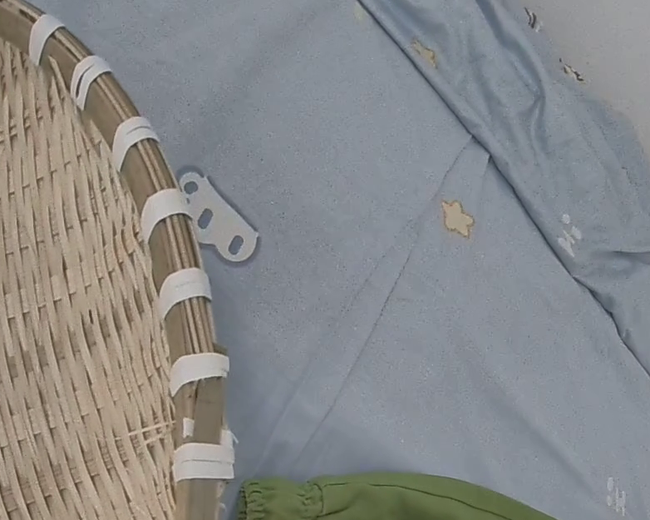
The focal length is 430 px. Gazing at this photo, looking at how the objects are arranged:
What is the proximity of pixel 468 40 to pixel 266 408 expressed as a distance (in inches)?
15.91

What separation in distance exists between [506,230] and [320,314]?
0.23 meters

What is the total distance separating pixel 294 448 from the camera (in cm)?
18.5

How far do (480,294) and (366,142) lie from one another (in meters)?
0.14

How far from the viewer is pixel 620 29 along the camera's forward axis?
1066mm

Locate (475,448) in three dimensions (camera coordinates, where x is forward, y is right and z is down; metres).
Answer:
(0.240, 0.093, 0.116)

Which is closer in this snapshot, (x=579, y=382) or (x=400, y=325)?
(x=400, y=325)

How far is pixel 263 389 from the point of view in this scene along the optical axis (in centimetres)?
19.3

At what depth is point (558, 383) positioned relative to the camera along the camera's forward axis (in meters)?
0.32

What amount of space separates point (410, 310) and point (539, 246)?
21.8cm

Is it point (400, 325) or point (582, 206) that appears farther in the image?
point (582, 206)

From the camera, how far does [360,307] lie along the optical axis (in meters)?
0.24

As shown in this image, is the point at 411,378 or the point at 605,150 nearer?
the point at 411,378

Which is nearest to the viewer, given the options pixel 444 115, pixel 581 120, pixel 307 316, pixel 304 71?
pixel 307 316

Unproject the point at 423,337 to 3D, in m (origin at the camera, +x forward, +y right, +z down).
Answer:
(0.260, 0.060, 0.046)

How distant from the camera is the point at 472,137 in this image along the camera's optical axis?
417mm

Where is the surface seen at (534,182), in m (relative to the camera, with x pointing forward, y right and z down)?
(0.420, 0.206, -0.089)

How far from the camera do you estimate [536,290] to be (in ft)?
1.19

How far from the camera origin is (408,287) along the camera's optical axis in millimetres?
272

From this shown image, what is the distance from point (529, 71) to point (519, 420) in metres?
0.36

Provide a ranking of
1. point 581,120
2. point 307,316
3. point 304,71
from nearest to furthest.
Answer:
1. point 307,316
2. point 304,71
3. point 581,120

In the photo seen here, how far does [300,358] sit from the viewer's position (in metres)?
0.21

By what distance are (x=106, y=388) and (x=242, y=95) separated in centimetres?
19.3
